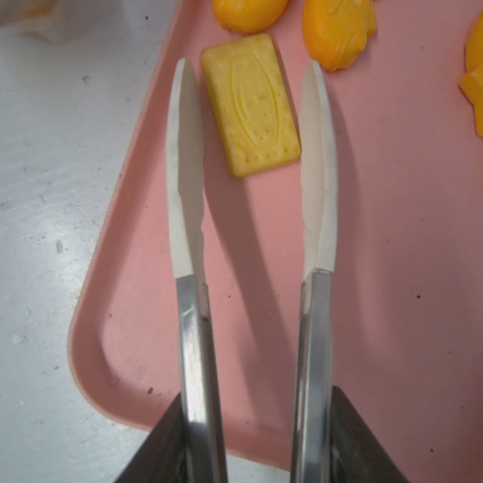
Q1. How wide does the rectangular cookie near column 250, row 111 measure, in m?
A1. 0.037m

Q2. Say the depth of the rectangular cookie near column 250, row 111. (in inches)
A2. 5.1in

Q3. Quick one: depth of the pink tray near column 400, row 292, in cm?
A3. 14.5cm

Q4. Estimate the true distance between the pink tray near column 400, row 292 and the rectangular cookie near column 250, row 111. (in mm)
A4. 117mm

